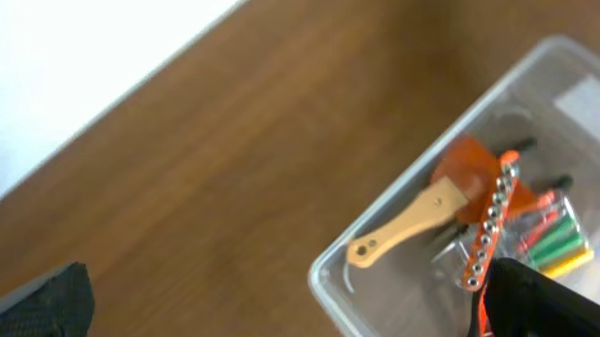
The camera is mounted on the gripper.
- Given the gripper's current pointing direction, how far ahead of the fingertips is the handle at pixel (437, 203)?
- 10.4 inches
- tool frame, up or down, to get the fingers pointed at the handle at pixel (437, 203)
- Down
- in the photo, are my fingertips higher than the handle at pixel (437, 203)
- No
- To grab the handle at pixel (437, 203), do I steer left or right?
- Right
